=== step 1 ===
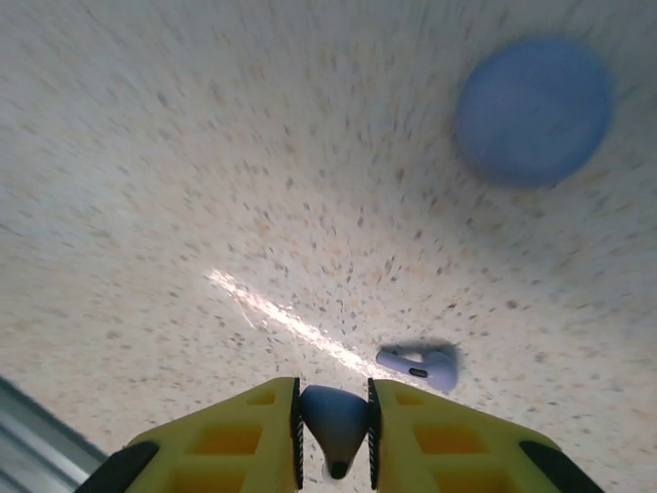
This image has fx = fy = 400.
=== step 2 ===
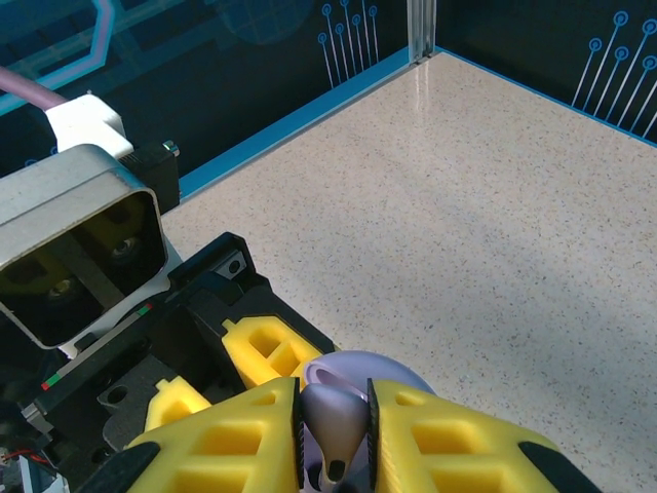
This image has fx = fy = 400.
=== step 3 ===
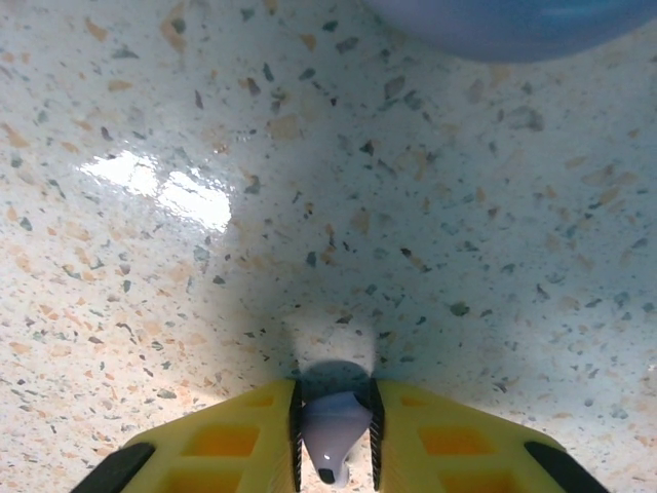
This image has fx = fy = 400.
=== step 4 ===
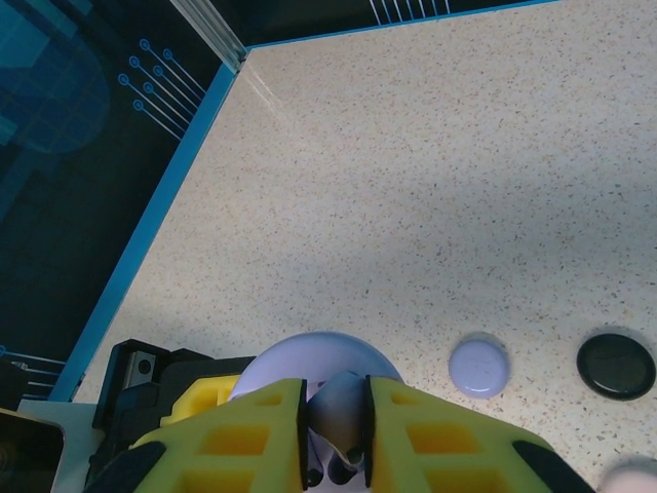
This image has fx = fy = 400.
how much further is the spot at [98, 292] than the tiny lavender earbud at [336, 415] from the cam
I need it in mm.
582 millimeters
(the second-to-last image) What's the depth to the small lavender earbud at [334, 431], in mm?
87 millimeters
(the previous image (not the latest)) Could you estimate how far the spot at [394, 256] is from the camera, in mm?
74 millimeters
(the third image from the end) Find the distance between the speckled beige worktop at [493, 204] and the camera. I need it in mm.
527 millimeters
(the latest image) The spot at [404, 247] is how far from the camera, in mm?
439 millimeters
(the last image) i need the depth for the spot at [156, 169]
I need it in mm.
723 millimeters
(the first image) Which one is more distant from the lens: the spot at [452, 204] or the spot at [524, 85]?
the spot at [452, 204]
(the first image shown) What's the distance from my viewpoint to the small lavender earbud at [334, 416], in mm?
82 millimeters
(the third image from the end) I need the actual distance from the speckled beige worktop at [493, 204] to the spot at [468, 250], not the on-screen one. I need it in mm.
81 millimeters
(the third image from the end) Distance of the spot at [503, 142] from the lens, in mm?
591 millimeters
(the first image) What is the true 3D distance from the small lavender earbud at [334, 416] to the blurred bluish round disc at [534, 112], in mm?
112 millimeters
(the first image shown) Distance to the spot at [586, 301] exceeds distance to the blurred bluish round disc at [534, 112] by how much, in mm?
23 millimeters
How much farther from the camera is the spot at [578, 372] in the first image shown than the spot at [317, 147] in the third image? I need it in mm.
91 millimeters
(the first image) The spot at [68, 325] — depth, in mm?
218 millimeters
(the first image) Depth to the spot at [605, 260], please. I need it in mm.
148 millimeters
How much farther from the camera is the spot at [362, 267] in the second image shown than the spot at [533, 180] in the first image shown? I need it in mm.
371 millimeters
